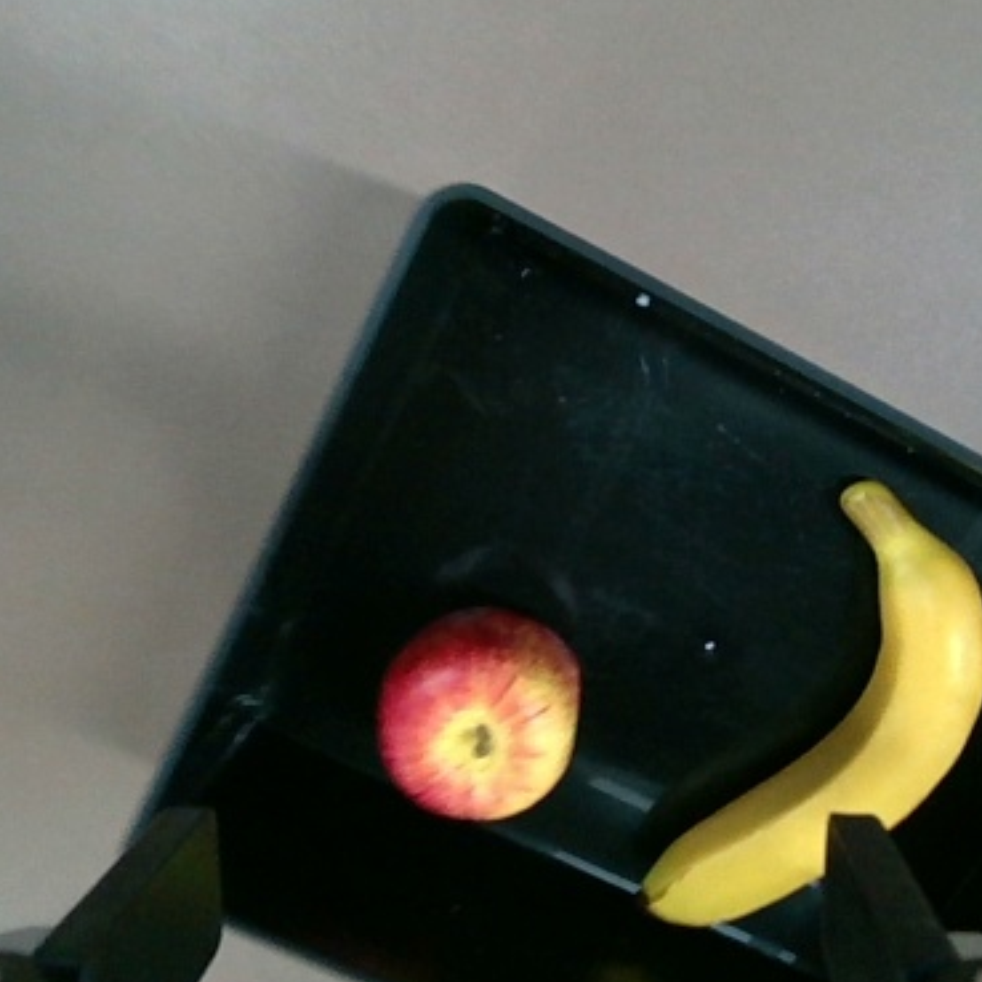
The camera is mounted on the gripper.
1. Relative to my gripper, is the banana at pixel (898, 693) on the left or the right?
Right.
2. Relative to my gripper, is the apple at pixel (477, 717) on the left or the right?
Left.
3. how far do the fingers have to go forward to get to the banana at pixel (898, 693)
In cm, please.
20.8cm.
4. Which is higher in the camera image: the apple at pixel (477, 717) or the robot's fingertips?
The apple at pixel (477, 717).
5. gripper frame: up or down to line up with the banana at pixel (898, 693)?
Down.
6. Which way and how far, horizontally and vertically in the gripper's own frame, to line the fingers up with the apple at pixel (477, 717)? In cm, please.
Left: 2.6cm, then down: 3.3cm.
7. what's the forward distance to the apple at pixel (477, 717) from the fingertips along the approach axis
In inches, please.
7.1in.
